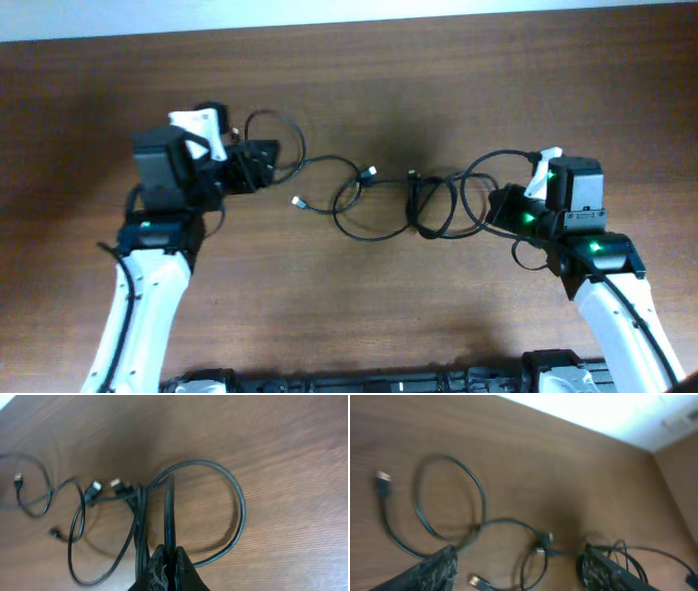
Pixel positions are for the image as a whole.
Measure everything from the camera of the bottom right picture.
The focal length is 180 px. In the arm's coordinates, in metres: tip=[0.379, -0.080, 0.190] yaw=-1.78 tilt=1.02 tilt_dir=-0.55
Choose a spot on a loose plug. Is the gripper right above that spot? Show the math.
Loose plug: at (476, 581)
Going straight down, the gripper lands at: (456, 572)
Error right in the image ≈ 0.030 m
Error up in the image ≈ -0.012 m
Image right, in the arm's axes = (cos(yaw), sin(yaw)) = (cos(-1.78), sin(-1.78)) = (-0.208, -0.978)
Image up, in the arm's axes = (-sin(yaw), cos(yaw)) = (0.978, -0.208)
Move = error right * image right + error up * image up = 0.030 * (-0.208, -0.978) + (-0.012) * (0.978, -0.208) = (-0.018, -0.027) m
Goal = tip + move = (0.379, -0.080) + (-0.018, -0.027) = (0.361, -0.107) m
Distance to move = sqrt((-0.018)^2 + (-0.027)^2) = 0.032 m
Lined up (within 0.02 m)? 0.032 >= 0.02, so no
